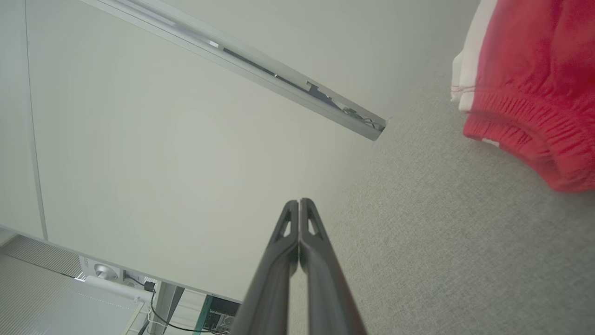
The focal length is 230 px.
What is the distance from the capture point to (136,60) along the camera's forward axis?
618 millimetres

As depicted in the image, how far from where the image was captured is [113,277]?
1.277m

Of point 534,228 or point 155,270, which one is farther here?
point 155,270

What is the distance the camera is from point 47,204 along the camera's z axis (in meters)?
0.816

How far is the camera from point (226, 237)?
93.6 centimetres

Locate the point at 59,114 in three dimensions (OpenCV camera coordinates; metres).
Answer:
(-0.746, -0.226, 0.689)

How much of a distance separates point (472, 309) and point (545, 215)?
80mm

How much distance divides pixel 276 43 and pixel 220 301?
158.0cm

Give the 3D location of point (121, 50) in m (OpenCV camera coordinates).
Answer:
(-0.478, -0.369, 0.604)

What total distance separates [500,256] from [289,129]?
2.049 feet

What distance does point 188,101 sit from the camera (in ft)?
2.218

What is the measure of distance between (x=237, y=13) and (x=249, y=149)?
36.5cm

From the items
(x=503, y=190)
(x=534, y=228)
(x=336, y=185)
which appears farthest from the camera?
(x=336, y=185)

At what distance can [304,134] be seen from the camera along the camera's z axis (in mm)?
718

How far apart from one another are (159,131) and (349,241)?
2.253 ft

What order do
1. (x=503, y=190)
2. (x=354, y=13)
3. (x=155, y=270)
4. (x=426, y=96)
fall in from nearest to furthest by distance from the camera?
(x=503, y=190), (x=426, y=96), (x=354, y=13), (x=155, y=270)

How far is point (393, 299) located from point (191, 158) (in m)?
0.736

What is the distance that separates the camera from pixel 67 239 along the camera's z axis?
0.945 m

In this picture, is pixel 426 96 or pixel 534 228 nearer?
pixel 534 228

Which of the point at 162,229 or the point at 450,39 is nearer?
the point at 450,39

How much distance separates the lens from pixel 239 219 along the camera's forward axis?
2.912 feet

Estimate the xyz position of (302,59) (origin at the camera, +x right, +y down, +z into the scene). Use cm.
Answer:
(1.5, -34.4, 61.5)

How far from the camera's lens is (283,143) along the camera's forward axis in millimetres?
735
